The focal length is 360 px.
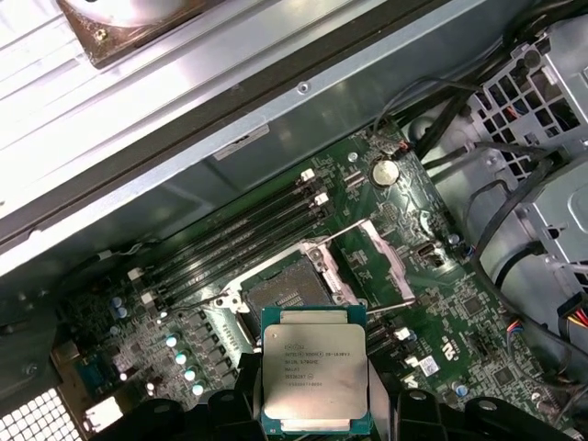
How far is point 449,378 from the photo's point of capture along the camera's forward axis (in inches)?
10.89

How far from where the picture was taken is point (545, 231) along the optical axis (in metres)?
0.203

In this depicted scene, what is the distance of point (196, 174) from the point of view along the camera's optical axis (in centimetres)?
15.7

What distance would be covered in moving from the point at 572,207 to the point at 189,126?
20.6 cm

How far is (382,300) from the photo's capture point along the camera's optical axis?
28.0 centimetres

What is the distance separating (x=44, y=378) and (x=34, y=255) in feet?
0.499

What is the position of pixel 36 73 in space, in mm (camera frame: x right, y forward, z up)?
(-219, 305, 128)

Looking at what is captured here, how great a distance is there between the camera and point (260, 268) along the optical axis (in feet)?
0.921

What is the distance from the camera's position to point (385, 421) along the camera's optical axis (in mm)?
110

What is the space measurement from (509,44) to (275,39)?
0.576 feet

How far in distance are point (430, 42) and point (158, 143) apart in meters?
0.122

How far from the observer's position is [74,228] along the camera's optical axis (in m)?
0.136

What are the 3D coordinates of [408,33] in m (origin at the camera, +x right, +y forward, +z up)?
(0.043, 0.137, 0.073)

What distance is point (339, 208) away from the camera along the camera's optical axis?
284mm

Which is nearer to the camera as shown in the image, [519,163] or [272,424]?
[272,424]

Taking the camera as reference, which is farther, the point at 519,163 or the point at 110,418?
the point at 519,163

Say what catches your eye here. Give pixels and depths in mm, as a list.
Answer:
- cpu cover (390,254): 226 mm
